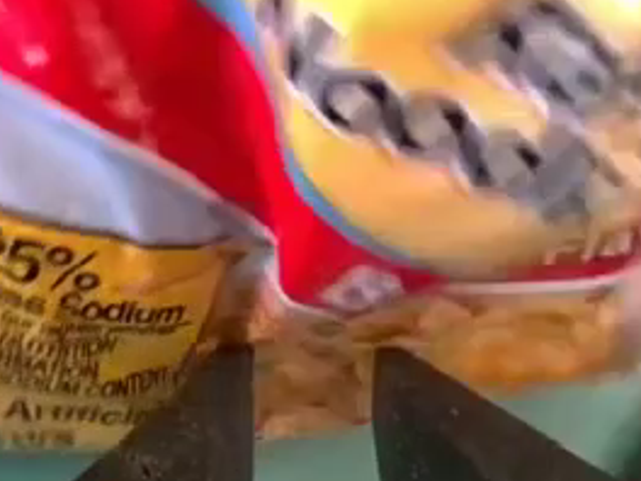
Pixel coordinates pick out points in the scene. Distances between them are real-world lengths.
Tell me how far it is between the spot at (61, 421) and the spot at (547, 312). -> I get 2.5in.
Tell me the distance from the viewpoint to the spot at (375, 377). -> Approximately 4.1in.
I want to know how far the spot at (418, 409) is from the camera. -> 3.4in, roughly.
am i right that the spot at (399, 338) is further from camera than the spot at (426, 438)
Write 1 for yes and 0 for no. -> 1
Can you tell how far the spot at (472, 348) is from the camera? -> Depth: 4.2in.
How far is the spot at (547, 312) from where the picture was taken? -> It's roughly 4.2in from the lens.
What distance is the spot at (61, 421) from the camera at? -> I'd say 3.7in.
